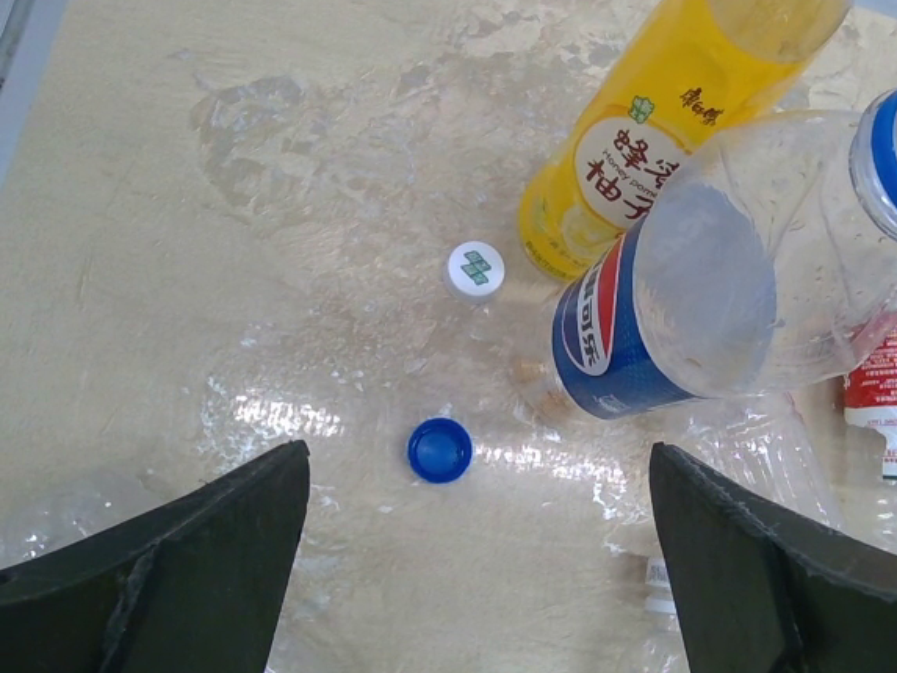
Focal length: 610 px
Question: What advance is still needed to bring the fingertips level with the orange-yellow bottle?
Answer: 0.091 metres.

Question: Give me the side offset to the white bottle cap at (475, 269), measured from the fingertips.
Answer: 0.009 metres left.

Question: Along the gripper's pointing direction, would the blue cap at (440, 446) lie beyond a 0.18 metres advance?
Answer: Nope.

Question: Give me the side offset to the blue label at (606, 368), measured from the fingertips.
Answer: 0.041 metres right.

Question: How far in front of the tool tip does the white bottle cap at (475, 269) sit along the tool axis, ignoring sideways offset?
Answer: 0.154 metres.

